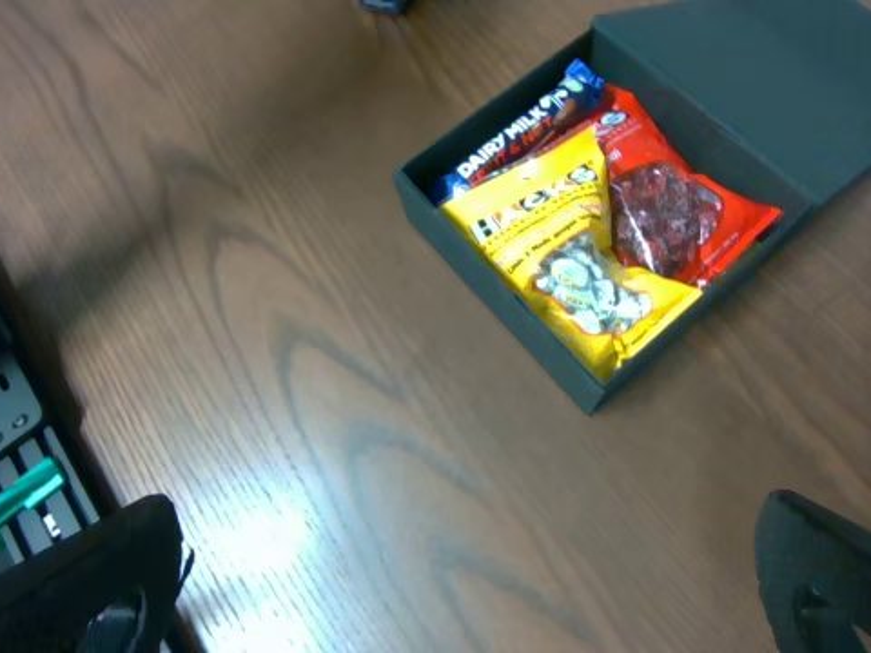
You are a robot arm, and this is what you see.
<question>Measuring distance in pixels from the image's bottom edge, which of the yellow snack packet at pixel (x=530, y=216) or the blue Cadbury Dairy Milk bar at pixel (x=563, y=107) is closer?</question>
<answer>The yellow snack packet.</answer>
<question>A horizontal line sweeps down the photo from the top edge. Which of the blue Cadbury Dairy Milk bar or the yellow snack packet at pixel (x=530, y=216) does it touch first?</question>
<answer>The blue Cadbury Dairy Milk bar.</answer>
